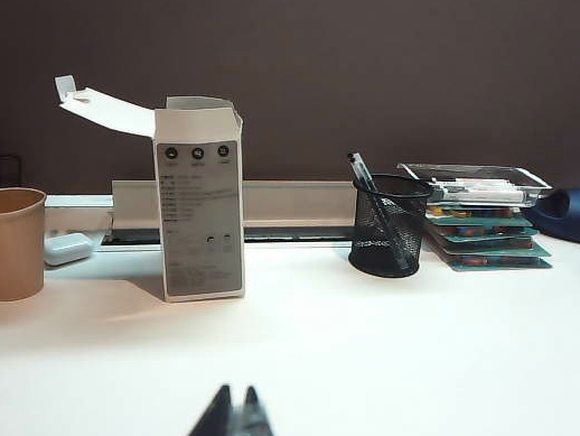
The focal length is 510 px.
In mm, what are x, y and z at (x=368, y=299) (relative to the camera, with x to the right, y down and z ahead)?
(82, 84, 529)

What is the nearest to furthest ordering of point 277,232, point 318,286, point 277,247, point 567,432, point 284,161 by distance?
point 567,432 < point 318,286 < point 277,247 < point 277,232 < point 284,161

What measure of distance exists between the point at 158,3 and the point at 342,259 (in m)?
0.40

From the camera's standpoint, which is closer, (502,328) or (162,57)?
(502,328)

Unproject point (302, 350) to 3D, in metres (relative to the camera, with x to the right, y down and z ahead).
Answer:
(0.011, 0.113, 0.441)

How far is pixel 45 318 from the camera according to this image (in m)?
0.47

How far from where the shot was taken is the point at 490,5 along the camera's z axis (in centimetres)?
70.3

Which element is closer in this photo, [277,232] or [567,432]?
[567,432]

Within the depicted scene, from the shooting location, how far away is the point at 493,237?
63.7 cm

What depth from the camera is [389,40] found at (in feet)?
2.30

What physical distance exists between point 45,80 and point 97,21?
0.342ft

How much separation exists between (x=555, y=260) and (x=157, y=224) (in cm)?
51.8

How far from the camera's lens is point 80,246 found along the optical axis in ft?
1.91

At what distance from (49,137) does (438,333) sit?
1.820 ft

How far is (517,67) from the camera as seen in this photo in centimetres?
74.4

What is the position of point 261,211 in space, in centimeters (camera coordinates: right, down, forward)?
(-4.1, -1.0, 73.6)

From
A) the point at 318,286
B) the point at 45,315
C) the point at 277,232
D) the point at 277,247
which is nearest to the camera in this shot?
the point at 45,315

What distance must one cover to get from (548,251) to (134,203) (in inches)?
21.94

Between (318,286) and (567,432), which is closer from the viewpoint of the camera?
(567,432)

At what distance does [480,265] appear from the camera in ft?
2.04

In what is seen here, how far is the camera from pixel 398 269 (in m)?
0.58

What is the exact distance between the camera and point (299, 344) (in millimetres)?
450

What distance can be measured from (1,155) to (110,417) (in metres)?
0.48
